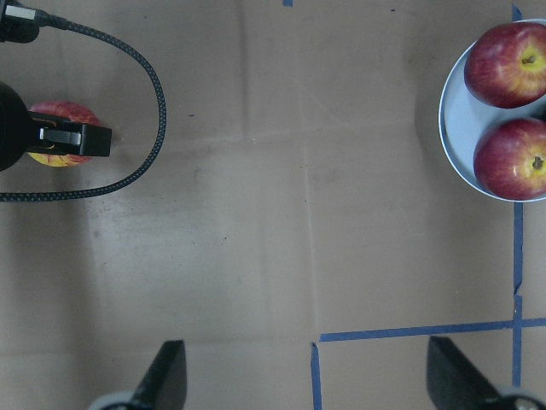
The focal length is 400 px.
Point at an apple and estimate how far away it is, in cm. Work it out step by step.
Pixel: (505, 66)
Opposite edges: (505, 24), (505, 108)
Apparent size = 108 − 24 = 84 px
Actual size ≈ 7.4 cm
Depth = focal length × actual size / apparent size = 400 × 7.4 / 84 = 35.2 cm
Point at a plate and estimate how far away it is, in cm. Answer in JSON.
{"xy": [465, 117], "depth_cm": 41.9}
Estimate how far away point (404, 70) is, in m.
0.42
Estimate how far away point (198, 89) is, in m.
0.43
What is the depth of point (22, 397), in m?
0.49
